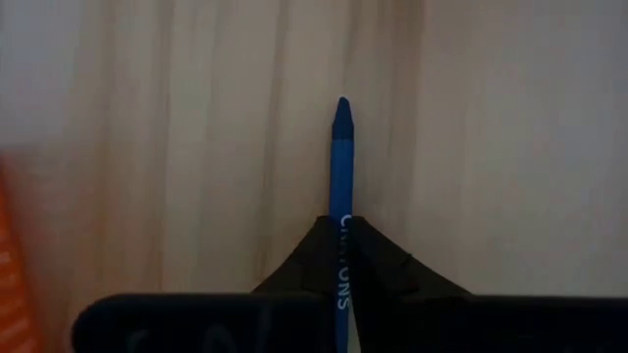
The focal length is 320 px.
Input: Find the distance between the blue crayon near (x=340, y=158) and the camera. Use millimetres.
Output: 103 millimetres from the camera.
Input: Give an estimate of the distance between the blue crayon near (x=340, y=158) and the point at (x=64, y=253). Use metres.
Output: Somewhere around 0.097 metres.
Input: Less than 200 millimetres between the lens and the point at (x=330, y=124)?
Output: Yes
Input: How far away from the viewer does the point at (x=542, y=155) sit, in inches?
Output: Around 4.6 inches.
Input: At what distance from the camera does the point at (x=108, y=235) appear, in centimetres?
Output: I'd say 10.6 centimetres.
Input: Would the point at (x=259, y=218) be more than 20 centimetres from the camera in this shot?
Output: No
